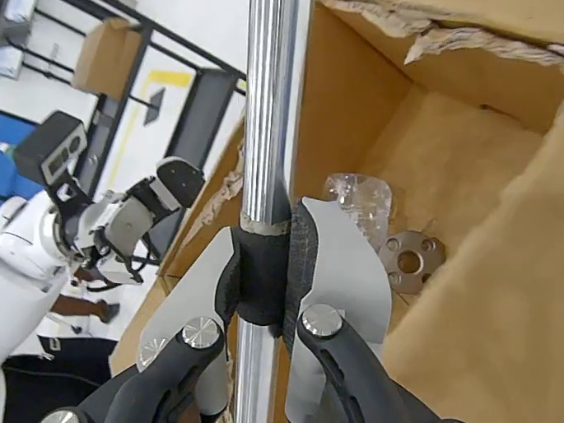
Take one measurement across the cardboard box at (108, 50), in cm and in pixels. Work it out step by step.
Real size ≈ 23.2 cm
Edges: (95, 93), (119, 18)
Size in pixels = √((119 - 95)² + (93 - 18)²) = 79 px
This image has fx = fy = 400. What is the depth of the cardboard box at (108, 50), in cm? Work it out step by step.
Distance from the camera = focal length × real size / size in pixels = 400 × 23.2 / 79 = 117.5 cm
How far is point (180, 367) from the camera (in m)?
0.08
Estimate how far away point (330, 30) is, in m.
0.33
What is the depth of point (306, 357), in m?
0.08
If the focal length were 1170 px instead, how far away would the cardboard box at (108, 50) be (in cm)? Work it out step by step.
Distance from the camera = focal length × real size / size in pixels = 1170 × 23.2 / 79 = 343.6 cm
